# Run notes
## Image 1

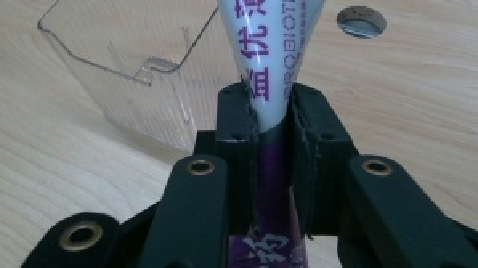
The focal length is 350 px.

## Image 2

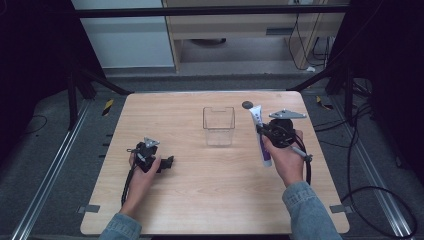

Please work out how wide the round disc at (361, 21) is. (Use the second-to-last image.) Looks like 4.9 centimetres.
